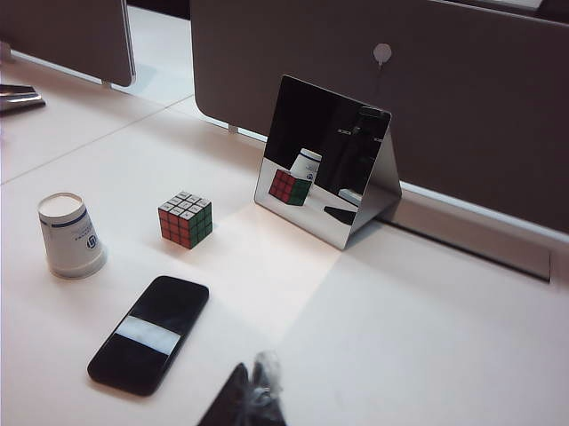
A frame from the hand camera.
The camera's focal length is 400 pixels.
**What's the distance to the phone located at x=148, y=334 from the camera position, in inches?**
About 19.1 inches.

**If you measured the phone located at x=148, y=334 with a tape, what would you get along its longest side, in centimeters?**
About 15.7 centimeters.

